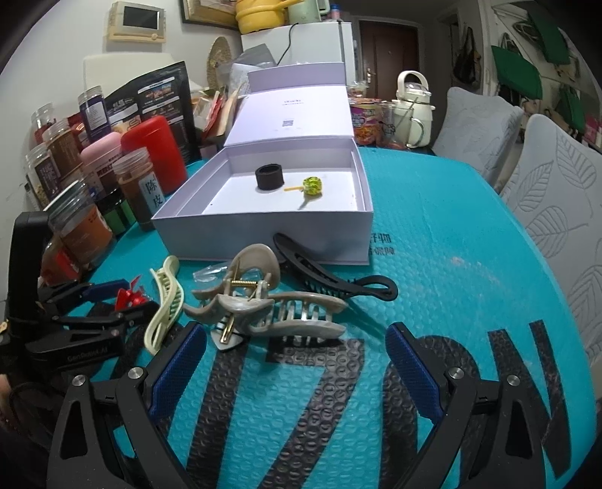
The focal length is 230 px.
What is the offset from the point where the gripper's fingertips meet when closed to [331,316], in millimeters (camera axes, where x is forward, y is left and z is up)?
(33, -24, -6)

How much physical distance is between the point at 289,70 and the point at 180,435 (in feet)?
2.036

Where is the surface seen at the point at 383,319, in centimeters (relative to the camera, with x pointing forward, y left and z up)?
(16.8, -6.8, -4.9)

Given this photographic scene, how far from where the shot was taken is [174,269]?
0.725 ft

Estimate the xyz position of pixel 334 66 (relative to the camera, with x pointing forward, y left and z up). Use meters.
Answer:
(0.379, -0.086, 0.421)

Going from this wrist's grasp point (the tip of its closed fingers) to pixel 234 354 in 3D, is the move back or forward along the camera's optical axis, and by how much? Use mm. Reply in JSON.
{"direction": "forward", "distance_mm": 30}

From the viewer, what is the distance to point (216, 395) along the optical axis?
5.34 inches

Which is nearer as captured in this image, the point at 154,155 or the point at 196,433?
the point at 196,433

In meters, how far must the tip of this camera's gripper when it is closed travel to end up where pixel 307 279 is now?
0.061

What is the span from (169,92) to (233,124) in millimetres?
171

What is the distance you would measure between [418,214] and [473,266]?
9.8 centimetres

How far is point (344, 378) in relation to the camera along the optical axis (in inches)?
5.45

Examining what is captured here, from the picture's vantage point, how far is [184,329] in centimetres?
9.7

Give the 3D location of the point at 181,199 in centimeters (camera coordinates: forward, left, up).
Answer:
(26.0, 14.3, 7.2)

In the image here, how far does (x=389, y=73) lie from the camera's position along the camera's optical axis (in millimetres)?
2524

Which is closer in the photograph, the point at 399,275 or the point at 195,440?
the point at 195,440

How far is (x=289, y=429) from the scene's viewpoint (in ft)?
0.383

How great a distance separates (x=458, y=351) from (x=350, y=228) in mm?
135

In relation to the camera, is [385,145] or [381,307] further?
[385,145]

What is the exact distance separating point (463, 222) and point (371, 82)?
3781 mm

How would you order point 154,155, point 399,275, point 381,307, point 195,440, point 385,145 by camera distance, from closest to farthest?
point 195,440 → point 381,307 → point 399,275 → point 154,155 → point 385,145

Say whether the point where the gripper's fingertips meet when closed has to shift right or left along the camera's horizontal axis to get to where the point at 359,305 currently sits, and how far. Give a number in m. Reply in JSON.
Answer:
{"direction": "right", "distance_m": 0.050}

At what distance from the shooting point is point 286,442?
0.110 m

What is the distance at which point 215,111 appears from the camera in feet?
1.377

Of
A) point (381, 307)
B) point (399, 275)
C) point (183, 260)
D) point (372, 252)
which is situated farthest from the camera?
point (183, 260)

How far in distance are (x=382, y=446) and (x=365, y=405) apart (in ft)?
0.105

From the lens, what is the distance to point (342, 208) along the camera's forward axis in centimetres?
27.7
